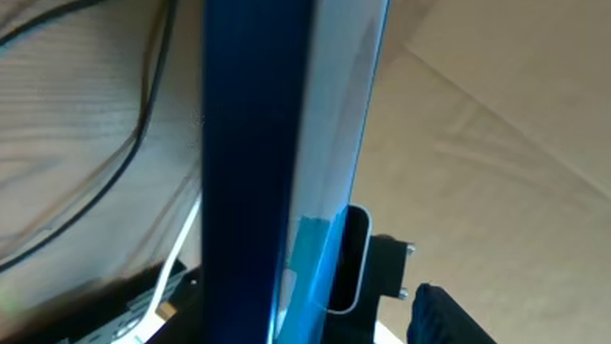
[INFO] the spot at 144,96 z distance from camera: 34 cm
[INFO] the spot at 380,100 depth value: 86 cm
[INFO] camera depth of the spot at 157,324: 61 cm
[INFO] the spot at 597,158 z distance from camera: 74 cm
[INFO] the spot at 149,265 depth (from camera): 57 cm
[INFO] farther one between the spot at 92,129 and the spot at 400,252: the spot at 92,129
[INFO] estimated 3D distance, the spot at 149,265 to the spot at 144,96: 28 cm
